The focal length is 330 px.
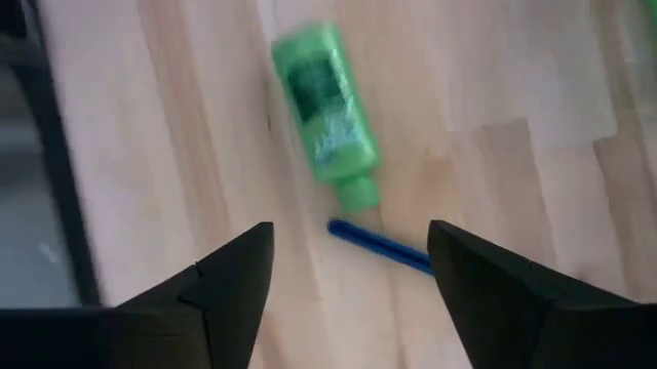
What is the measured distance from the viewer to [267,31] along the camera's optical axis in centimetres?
19.9

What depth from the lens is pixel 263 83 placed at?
20.1cm

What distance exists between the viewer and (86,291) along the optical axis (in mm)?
220

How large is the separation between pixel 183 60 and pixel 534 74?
20.5 cm

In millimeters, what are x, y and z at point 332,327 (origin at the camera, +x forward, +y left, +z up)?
(200, -3, -86)

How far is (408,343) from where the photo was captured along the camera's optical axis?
7.64 inches

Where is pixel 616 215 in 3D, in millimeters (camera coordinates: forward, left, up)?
(177, -155, -17)

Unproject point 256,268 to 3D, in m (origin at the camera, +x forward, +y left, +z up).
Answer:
(0.085, 0.018, -0.022)

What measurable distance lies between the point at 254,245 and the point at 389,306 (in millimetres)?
135

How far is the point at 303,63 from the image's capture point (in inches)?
6.71

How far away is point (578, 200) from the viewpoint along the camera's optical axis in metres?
0.180

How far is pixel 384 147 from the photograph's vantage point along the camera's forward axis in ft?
0.631

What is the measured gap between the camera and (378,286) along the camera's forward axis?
0.195m

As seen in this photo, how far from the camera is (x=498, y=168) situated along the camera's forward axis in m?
0.185

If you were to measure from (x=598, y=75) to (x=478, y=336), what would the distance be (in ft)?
0.569

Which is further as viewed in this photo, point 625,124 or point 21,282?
point 21,282

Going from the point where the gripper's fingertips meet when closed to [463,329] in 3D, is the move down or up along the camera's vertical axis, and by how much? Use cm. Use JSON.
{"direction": "down", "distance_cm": 2.0}

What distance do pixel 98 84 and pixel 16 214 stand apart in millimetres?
106

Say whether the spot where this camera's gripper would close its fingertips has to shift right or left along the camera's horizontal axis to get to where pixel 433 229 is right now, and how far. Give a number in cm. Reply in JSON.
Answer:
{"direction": "right", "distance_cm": 2.3}

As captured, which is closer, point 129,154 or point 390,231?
point 390,231

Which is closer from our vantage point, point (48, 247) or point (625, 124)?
point (625, 124)

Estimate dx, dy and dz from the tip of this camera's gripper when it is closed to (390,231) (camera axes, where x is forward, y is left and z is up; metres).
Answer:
(0.084, -0.026, -0.009)

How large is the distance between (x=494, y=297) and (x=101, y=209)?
235mm

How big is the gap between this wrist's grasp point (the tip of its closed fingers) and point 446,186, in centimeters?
9.9

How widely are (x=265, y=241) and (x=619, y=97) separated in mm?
201
